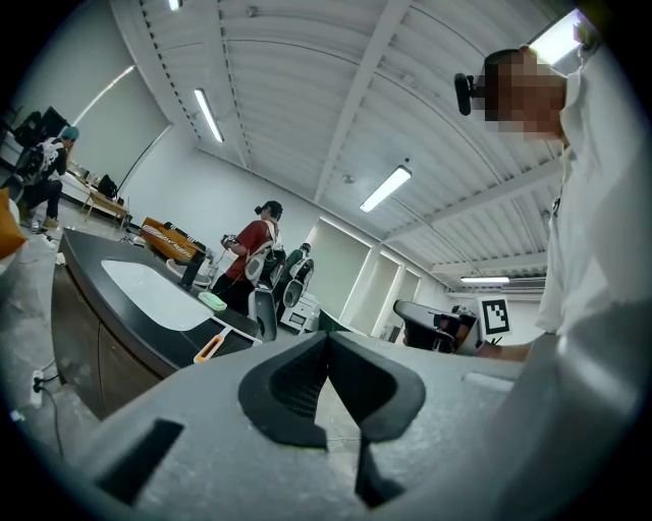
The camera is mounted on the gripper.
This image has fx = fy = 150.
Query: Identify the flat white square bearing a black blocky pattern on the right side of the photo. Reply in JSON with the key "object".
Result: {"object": "fiducial marker"}
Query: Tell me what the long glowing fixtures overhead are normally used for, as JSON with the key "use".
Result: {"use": "lighting the room"}
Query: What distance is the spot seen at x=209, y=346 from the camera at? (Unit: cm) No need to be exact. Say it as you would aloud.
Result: Thirty-three centimetres.
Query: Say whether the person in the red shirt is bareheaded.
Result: No, they're wearing a cap.
